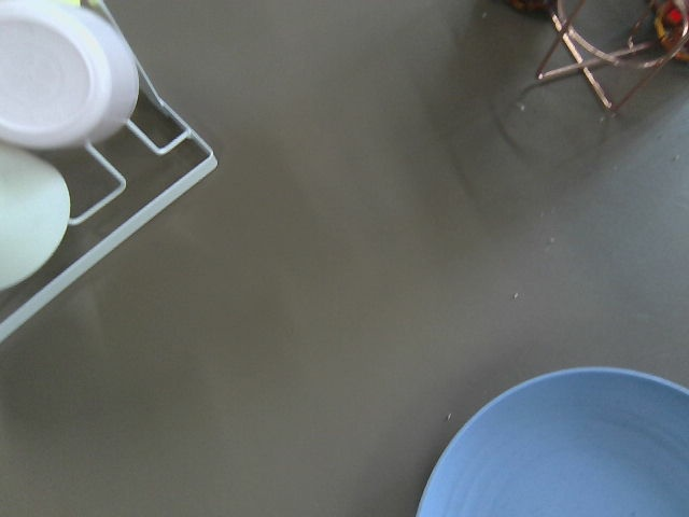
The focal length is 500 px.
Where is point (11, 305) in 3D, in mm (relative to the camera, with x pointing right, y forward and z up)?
(-211, 315, -28)

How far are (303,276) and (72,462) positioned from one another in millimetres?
175

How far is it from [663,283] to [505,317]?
0.370 feet

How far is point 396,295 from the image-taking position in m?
0.328

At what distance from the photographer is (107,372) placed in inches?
12.13

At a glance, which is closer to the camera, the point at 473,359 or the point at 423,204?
the point at 473,359

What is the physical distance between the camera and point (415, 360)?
31.8cm

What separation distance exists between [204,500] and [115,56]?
0.239 metres

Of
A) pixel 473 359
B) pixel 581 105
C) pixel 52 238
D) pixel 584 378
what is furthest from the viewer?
pixel 581 105

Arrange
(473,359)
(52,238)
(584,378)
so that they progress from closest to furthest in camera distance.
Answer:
1. (52,238)
2. (584,378)
3. (473,359)

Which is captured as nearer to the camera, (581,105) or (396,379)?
(396,379)

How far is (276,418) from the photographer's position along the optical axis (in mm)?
304

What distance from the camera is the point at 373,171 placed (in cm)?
35.2

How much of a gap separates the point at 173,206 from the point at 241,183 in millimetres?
48

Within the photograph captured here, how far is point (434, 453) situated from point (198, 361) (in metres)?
0.155

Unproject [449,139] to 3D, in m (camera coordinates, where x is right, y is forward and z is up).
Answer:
(0.075, 0.362, 0.088)

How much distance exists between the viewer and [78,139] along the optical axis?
0.209 meters

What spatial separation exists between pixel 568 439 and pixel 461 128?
0.722 ft

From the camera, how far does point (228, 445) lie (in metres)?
0.299

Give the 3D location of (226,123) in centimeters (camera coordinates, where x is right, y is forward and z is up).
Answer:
(-8.5, 35.9, 9.9)

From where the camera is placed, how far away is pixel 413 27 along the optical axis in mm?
388

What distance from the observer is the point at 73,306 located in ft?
1.045

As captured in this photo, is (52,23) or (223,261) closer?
(52,23)
